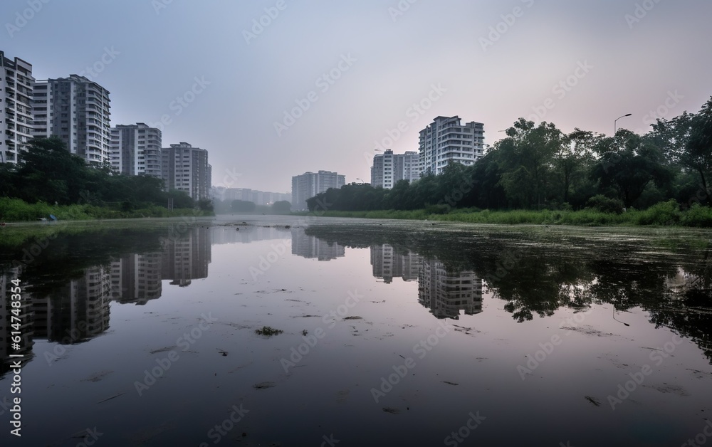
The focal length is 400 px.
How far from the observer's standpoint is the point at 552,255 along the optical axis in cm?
953

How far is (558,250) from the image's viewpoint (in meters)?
10.5

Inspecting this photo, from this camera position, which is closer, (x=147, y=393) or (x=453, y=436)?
(x=453, y=436)

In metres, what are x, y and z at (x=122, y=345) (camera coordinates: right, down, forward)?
(-1.87, 0.98, 3.19)

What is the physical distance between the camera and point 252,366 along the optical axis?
276 centimetres

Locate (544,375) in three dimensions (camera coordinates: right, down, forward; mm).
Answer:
(1247, 1007, 2631)

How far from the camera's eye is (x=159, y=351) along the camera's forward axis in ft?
10.1

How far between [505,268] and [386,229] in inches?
652

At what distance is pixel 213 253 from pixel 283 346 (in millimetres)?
7992

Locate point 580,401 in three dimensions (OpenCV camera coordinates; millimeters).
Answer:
(1281, 1017, 2266)

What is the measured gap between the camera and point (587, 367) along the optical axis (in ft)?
9.20

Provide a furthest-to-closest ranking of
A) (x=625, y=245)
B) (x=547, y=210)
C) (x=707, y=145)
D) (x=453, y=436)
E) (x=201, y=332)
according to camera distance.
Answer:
(x=547, y=210) > (x=707, y=145) > (x=625, y=245) > (x=201, y=332) > (x=453, y=436)

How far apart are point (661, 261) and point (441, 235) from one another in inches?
384

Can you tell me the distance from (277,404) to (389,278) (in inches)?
181

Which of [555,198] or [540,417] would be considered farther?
[555,198]

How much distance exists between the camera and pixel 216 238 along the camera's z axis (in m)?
16.1

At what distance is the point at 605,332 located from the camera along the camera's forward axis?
362cm

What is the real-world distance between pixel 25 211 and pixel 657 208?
41.3 m

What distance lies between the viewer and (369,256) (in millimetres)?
9906

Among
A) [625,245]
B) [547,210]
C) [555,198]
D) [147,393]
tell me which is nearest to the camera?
[147,393]

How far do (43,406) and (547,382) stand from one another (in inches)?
115

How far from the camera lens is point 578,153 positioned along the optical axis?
3388 centimetres

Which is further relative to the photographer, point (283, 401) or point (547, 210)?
point (547, 210)
